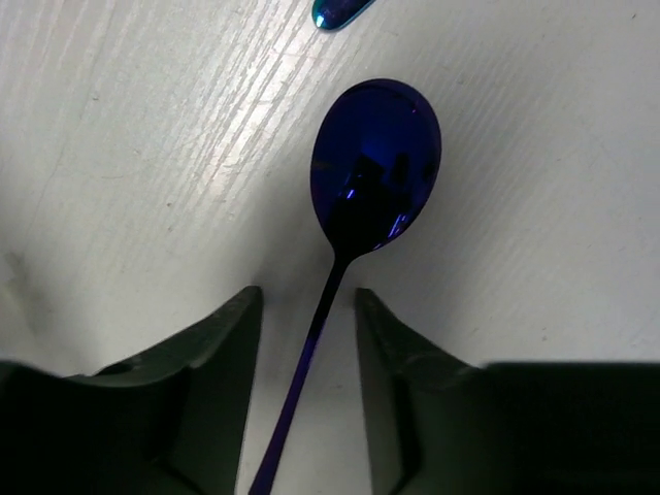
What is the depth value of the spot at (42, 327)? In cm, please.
15.6 cm
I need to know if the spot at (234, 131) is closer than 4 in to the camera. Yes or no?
no
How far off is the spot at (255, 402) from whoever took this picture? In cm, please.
16.5 cm
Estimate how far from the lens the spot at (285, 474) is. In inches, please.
7.0 in
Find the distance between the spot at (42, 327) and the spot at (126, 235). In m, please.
0.054 m
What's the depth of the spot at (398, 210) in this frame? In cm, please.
12.5 cm
